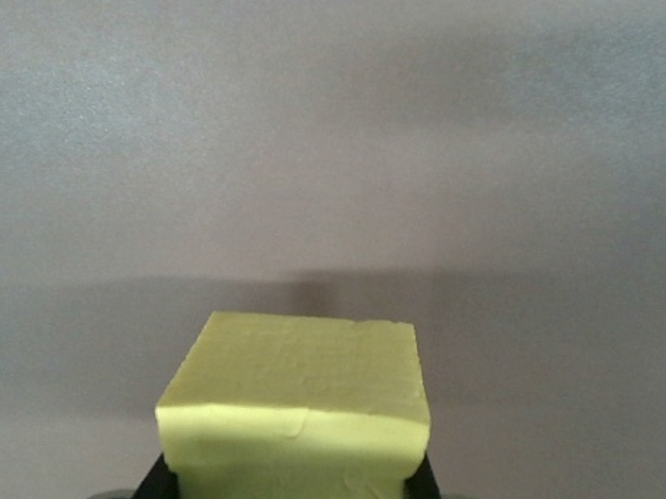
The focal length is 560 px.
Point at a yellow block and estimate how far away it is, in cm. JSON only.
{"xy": [293, 418], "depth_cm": 12.5}
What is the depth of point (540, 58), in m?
0.205
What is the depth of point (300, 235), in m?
0.226
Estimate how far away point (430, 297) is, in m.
0.234
